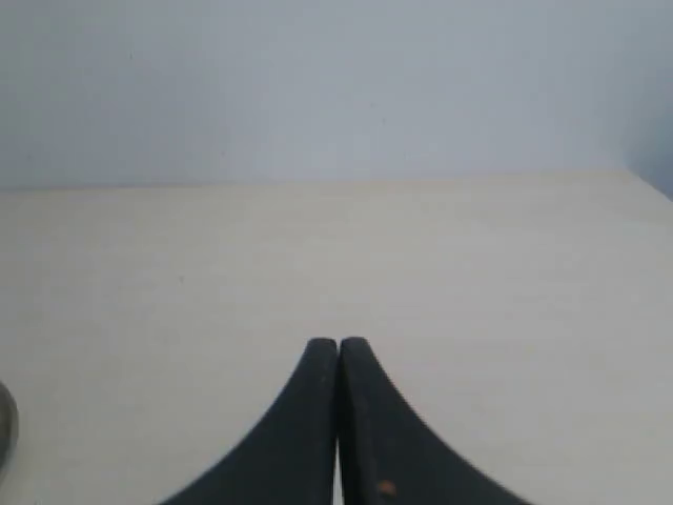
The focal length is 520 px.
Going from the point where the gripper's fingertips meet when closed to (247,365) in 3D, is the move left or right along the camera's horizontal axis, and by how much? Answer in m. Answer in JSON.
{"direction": "left", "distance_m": 0.068}

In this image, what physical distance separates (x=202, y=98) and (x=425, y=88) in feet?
0.889

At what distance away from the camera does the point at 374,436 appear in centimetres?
7.7

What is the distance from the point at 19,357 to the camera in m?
0.404

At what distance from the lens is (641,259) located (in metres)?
0.516

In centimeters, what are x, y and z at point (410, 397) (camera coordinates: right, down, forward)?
(5.3, 11.6, 36.5)

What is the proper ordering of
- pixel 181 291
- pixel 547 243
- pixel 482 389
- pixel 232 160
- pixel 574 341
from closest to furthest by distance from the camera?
pixel 482 389 → pixel 574 341 → pixel 181 291 → pixel 547 243 → pixel 232 160

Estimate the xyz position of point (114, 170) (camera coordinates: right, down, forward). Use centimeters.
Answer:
(-28.8, -7.9, 67.9)

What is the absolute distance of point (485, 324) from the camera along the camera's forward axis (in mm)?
430

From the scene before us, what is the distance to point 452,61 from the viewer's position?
61.5cm

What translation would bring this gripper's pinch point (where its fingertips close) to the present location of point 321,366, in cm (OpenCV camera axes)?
(-0.4, -0.8, -2.1)

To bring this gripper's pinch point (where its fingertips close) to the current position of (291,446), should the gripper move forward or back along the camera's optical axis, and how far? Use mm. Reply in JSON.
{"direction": "back", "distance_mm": 46}

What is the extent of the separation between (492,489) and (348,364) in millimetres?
41

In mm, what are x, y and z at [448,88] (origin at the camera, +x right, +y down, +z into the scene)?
(138, -174, 634)

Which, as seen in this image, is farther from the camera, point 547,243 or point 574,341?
point 547,243

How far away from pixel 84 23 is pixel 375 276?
42.8 centimetres

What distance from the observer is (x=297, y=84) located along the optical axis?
2.049 ft

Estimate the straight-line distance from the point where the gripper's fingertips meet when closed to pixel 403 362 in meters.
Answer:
0.285

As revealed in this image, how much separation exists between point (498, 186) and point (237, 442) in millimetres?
467

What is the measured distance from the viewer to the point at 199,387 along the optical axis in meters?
0.375

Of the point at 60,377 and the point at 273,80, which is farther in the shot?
the point at 273,80

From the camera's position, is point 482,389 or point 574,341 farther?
point 574,341

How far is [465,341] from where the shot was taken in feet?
1.355

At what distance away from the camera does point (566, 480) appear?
310 millimetres

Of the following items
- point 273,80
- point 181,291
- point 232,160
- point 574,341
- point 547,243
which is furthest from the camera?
point 232,160

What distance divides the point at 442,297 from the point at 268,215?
0.771ft

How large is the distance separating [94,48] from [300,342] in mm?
427
